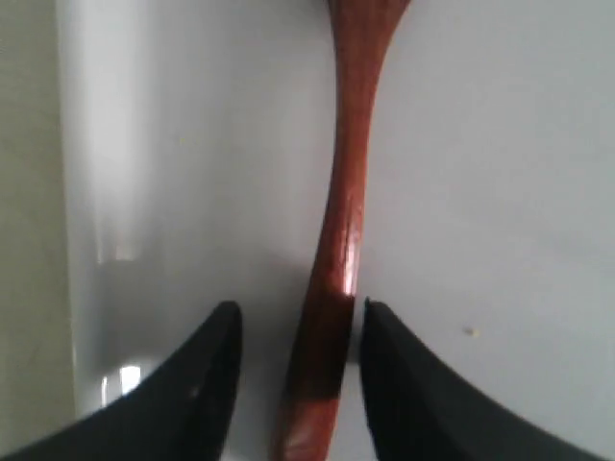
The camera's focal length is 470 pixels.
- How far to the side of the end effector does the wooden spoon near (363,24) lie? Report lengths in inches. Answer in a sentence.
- The lateral shift required before the jaws line up with the wooden spoon near (363,24) is 0.5 inches right.
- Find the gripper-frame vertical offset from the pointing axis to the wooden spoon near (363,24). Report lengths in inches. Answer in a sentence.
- The up/down move of the end effector in its own frame that lines it up with the wooden spoon near (363,24) is 2.9 inches up.
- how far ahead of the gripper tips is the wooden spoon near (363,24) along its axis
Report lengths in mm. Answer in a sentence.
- In the pointing direction, the distance still to close between the jaws and the wooden spoon near (363,24) is 11 millimeters.
